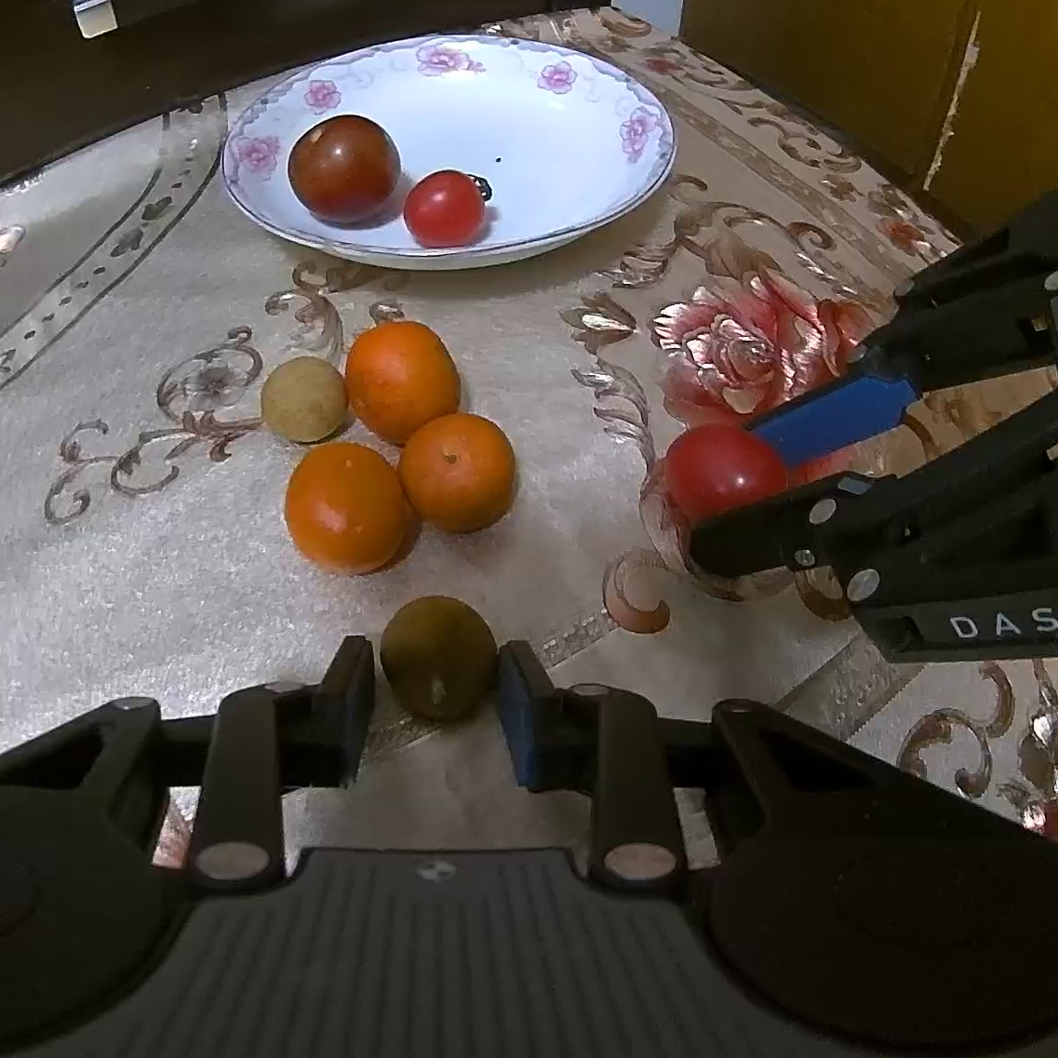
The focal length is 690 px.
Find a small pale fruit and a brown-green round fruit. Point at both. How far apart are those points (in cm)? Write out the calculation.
Small pale fruit: at (304, 400), depth ≈ 19.2 cm
Brown-green round fruit: at (436, 659), depth ≈ 14.8 cm
Offset in the image plane ≈ 7.3 cm
Depth offset = 19.2 - 14.8 = 4.4 cm
Total distance = √(offset in the image plane² + depth offset²) = √(7.3² + 4.4²) = 8.5 cm
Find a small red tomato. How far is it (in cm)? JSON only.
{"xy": [446, 207], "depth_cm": 22.2}
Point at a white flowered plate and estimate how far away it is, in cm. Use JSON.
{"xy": [579, 128], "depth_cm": 27.1}
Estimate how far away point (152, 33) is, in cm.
26.9
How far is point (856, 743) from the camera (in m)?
0.145
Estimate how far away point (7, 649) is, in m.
0.169
